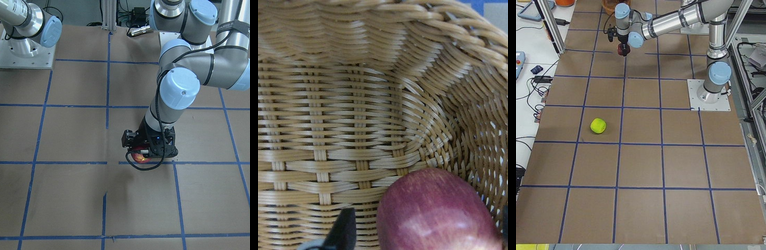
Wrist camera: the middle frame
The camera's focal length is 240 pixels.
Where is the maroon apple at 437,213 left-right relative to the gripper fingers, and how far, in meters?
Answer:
0.004 m to the right
